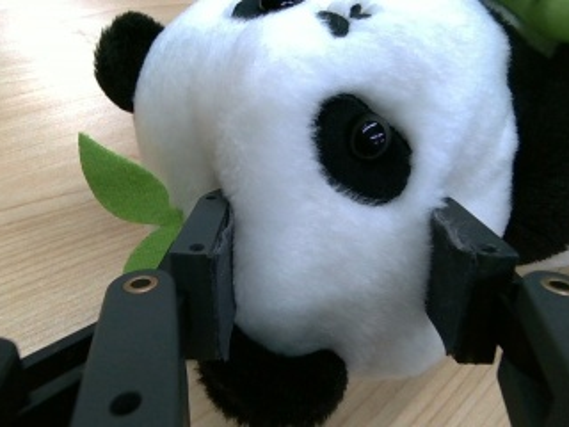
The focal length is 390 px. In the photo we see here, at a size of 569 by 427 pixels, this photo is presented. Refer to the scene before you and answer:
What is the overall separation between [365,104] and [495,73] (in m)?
0.032

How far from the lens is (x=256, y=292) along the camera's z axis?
0.257 feet

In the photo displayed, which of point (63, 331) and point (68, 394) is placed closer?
point (68, 394)

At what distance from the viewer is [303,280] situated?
0.077 metres

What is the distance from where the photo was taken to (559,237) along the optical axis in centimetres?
10.6

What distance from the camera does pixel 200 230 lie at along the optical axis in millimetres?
72

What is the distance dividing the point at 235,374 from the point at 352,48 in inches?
2.65

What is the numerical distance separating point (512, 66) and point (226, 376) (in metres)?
0.098

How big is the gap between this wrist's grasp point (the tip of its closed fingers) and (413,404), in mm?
87

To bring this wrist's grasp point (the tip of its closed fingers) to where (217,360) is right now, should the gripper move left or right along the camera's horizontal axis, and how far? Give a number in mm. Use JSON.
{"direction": "left", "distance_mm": 23}

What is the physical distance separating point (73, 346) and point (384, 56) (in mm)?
78

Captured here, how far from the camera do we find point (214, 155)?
0.272 feet

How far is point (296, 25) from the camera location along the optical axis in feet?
0.248

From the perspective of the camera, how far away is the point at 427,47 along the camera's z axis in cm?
7.6

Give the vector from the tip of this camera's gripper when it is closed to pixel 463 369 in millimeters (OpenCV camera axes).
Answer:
(64, 63, 48)

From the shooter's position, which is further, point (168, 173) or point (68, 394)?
point (168, 173)

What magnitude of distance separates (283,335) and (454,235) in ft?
0.128

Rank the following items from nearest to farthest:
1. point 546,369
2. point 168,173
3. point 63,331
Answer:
point 546,369, point 168,173, point 63,331

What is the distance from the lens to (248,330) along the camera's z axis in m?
0.082

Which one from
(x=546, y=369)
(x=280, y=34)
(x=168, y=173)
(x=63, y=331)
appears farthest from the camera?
(x=63, y=331)

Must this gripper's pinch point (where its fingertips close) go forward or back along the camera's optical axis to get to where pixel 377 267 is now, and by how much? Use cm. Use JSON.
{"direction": "back", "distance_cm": 3.3}

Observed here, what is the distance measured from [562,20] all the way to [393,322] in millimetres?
93

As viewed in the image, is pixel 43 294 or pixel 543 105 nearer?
pixel 543 105

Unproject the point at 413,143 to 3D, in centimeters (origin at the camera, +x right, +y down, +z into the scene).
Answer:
(2.6, -1.4, 7.6)

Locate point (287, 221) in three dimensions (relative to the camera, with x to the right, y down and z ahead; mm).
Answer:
(1, 2, 75)

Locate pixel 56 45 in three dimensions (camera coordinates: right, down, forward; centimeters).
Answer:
(-12.5, -9.2, 21.0)

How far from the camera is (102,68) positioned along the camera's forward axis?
108 millimetres
